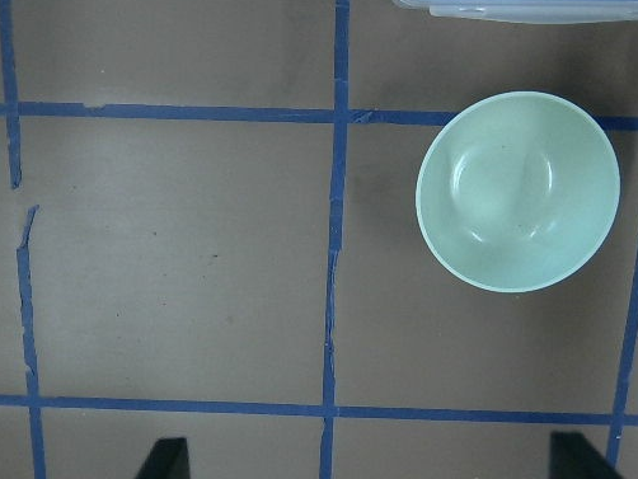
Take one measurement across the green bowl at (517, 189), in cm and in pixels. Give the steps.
Actual span ≈ 13.4 cm
Edge pixels: (424, 238), (611, 145)
Span in the image = √((611 − 424)² + (238 − 145)²) = 209 px
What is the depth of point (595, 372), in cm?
47.8
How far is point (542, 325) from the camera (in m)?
0.47
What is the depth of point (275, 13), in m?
0.42
